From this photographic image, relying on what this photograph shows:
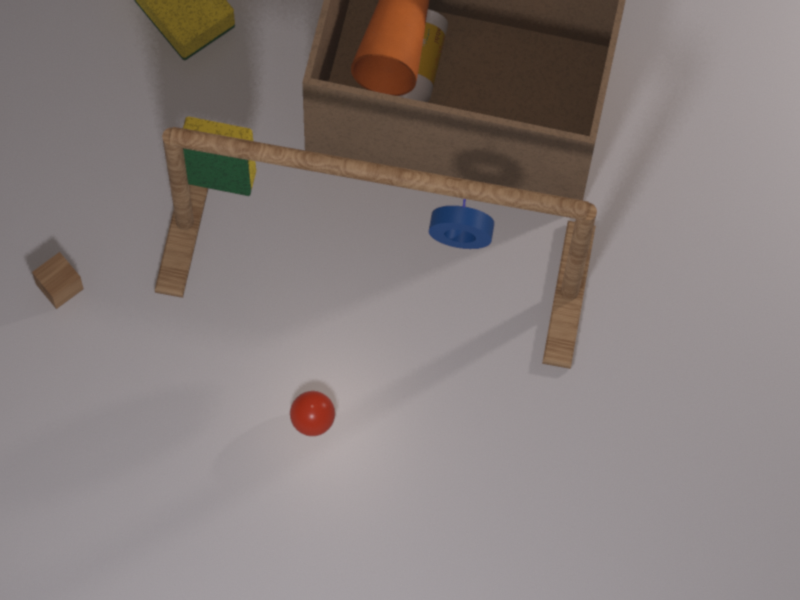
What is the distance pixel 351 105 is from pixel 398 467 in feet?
1.217

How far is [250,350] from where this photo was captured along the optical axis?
8.948ft

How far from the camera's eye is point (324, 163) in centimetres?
254.4

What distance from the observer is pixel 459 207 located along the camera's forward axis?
8.485ft

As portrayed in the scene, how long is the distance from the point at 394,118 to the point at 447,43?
0.205m

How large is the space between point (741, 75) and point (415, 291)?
434 millimetres

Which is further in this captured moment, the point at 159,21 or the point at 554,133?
the point at 159,21

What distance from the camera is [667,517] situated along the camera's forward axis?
105.18 inches

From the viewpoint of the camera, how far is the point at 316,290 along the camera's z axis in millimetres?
2752

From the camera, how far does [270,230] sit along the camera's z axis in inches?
109.26

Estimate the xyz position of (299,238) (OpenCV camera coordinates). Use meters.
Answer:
(-0.106, -0.065, 2.773)

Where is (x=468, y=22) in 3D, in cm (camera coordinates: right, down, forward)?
(7.4, -30.1, 286.3)

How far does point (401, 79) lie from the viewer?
108.99 inches

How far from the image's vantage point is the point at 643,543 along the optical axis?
2661 millimetres

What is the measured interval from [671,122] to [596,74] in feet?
0.317

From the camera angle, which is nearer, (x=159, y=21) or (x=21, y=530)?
(x=21, y=530)
